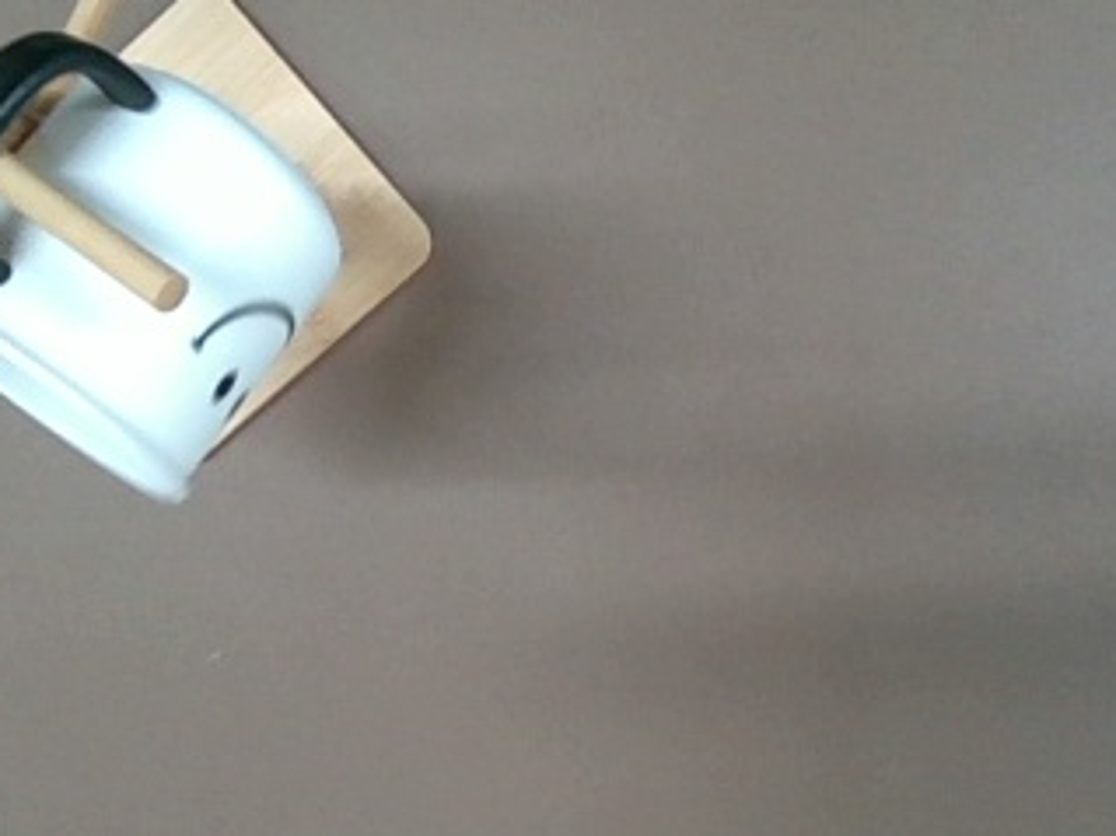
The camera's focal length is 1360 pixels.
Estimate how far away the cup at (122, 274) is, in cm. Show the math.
Actual size ≈ 9.3 cm
Edges: (22, 409), (240, 118)
Apparent size = √((240 - 22)² + (409 - 118)²) = 364 px
Depth = focal length × actual size / apparent size = 1360 × 9.3 / 364 = 34.7 cm
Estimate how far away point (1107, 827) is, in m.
0.64
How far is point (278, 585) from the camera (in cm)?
63.7
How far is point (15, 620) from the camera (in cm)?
63.9
